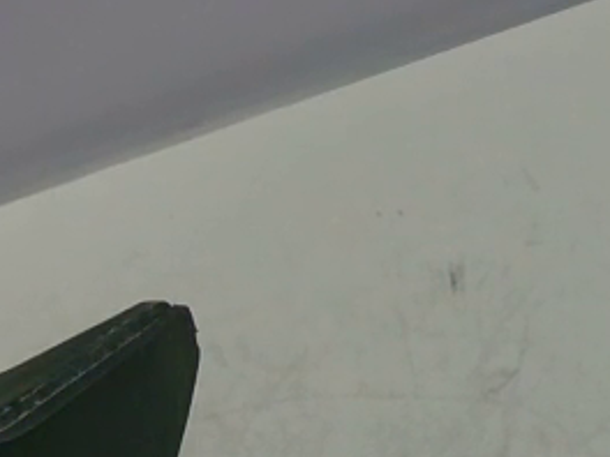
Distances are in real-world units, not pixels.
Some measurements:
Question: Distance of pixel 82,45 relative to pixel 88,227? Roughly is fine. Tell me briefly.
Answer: As the crow flies, pixel 88,227 to pixel 82,45 is 15 centimeters.

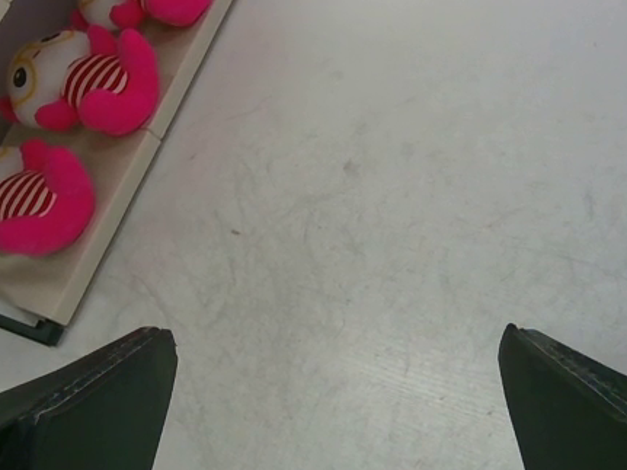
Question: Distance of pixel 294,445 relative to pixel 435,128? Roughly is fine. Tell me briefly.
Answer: As the crow flies, pixel 435,128 to pixel 294,445 is 31 centimeters.

